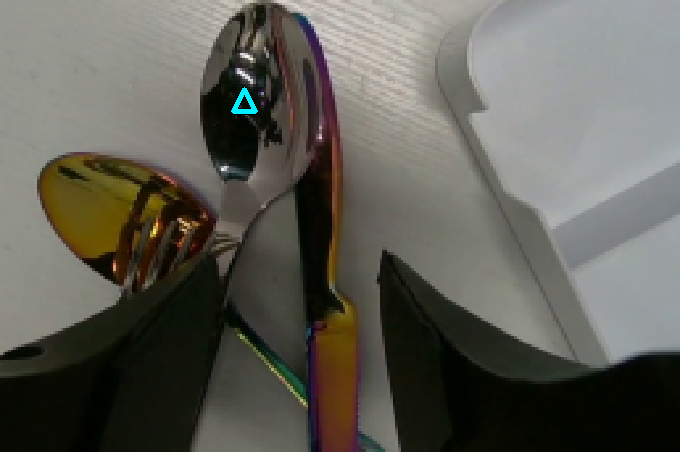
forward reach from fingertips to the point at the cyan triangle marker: 1.3 in
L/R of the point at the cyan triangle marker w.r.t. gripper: Left
